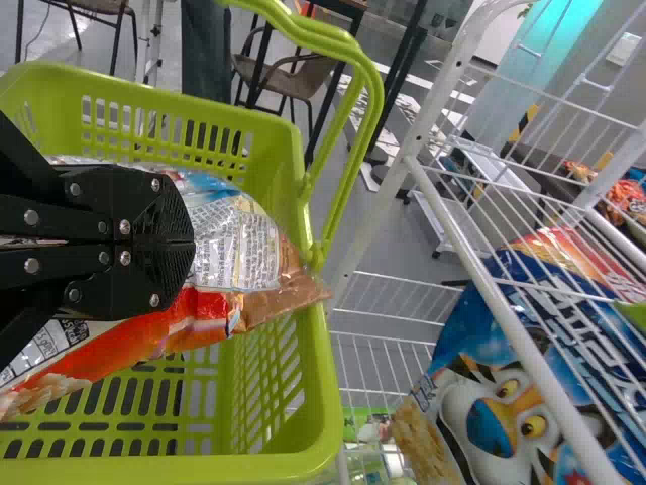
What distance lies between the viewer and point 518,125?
230.3 centimetres

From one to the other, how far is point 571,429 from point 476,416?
0.713 ft

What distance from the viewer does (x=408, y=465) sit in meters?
0.458

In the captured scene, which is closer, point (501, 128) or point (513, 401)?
point (513, 401)

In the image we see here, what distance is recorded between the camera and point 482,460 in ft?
1.223

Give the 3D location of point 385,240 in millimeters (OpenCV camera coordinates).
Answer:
(306, 5, 2122)

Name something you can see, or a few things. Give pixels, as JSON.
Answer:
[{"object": "silver-and-red bag", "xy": [237, 248]}]

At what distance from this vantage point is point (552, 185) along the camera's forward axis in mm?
1266

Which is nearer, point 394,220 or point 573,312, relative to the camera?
point 573,312

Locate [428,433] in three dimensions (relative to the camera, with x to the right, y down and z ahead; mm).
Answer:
(109, 210, 427)

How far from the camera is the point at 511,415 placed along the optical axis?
368 millimetres

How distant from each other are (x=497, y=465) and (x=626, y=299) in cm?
19.5

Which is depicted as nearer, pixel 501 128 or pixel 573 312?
pixel 573 312

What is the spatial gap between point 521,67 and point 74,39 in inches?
111.01

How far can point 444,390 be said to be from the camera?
1.402ft

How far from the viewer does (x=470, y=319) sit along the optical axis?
437mm

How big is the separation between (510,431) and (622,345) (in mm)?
124

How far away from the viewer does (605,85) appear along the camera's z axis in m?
1.761
